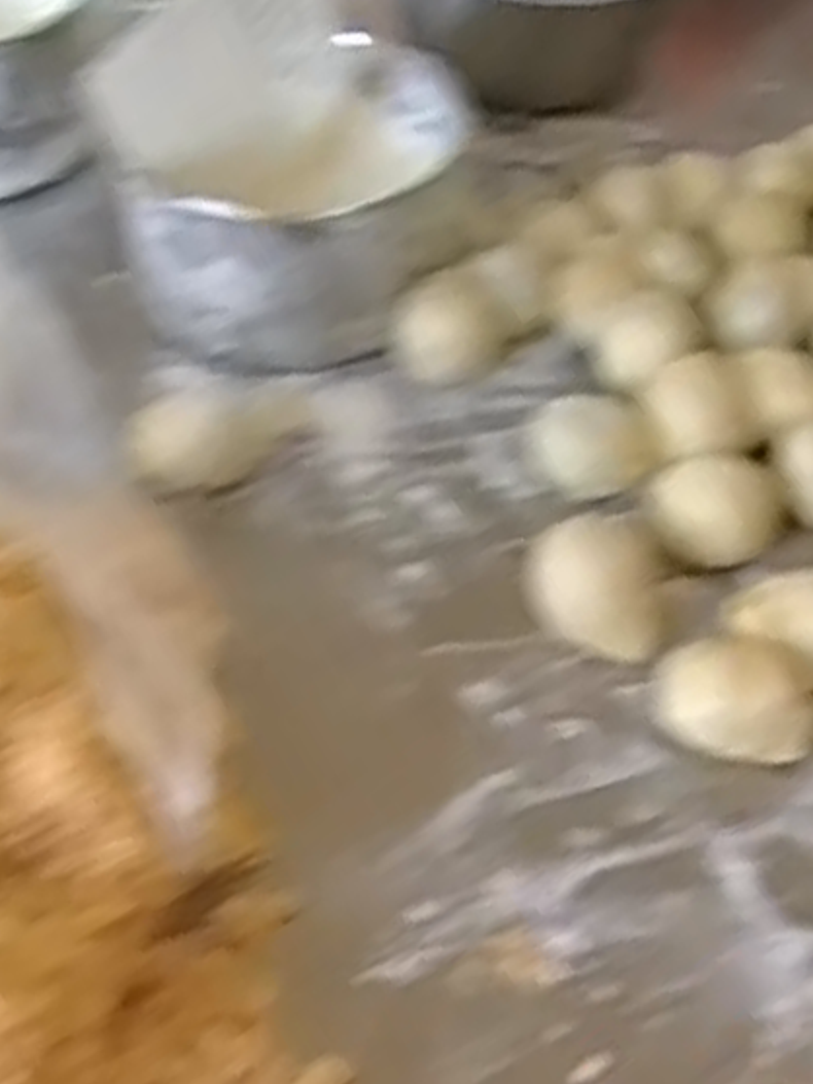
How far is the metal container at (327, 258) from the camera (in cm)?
63.2
